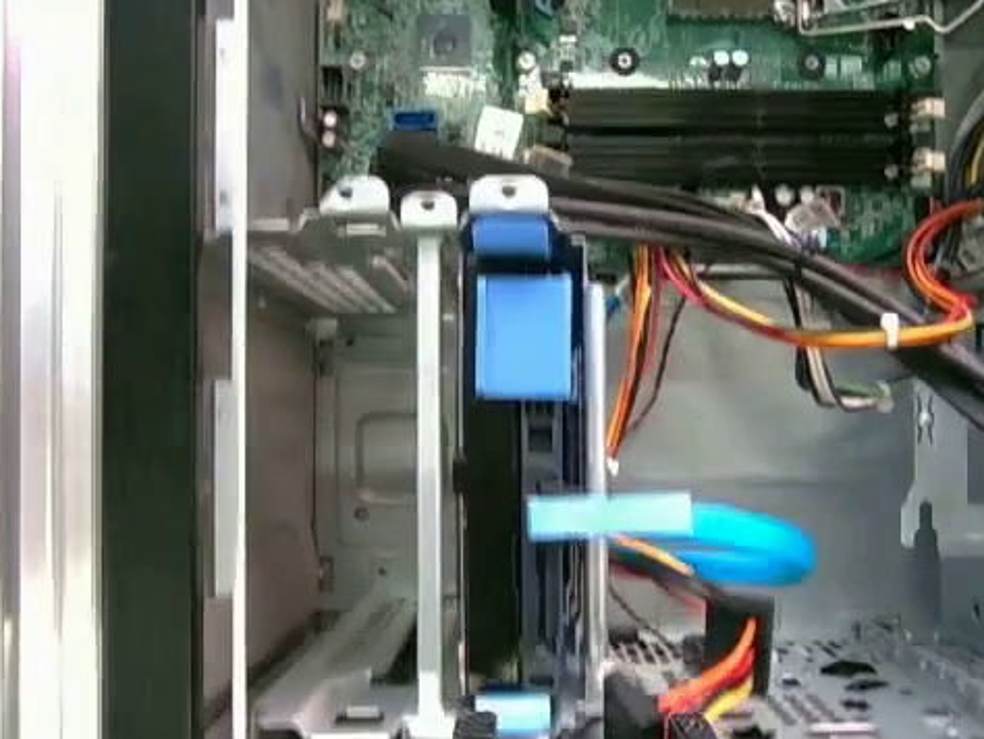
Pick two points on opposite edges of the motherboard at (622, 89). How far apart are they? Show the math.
Physical span ≈ 24.2 cm
Opposite edges: (320, 89), (933, 89)
Span in pixels = 933 − 320 = 613 px
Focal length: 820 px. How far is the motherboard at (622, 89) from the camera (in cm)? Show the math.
Depth = focal length × physical span ÷ span in pixels = 820 × 24.2 ÷ 613 = 32.4 cm
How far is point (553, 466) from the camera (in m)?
0.188
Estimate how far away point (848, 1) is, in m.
0.324
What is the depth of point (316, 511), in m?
0.331
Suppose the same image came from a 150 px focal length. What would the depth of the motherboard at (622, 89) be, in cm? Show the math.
Depth = focal length × physical span ÷ span in pixels = 150 × 24.2 ÷ 613 = 5.9 cm
